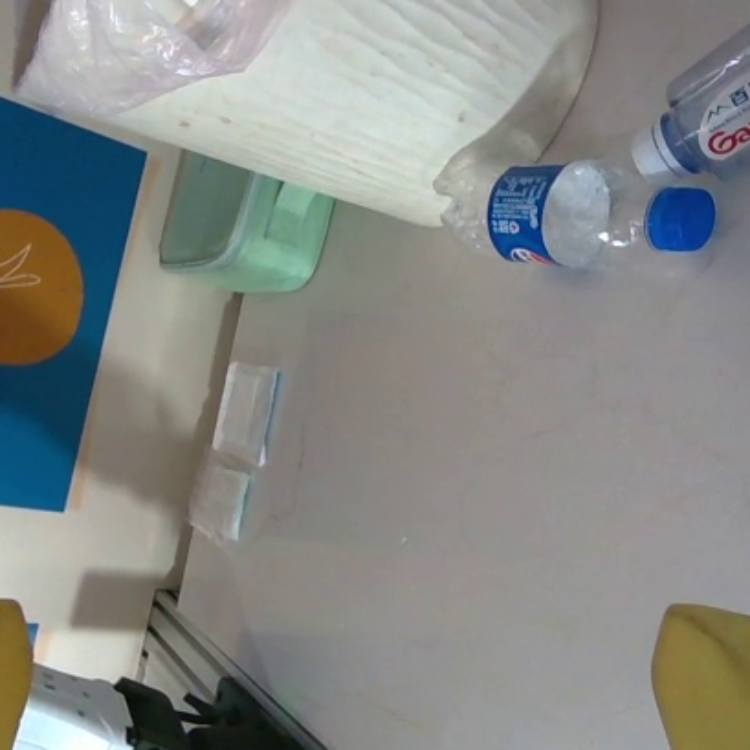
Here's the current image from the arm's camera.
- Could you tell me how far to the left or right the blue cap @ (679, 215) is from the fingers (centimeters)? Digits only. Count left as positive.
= -16.0
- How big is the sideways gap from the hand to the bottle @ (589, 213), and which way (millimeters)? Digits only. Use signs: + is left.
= -129
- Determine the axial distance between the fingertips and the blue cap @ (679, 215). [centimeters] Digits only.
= 27.0
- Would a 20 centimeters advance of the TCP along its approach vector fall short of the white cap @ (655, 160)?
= yes
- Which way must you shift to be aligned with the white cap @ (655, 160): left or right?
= right
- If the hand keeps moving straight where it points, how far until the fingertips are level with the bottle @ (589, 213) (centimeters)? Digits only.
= 30.4
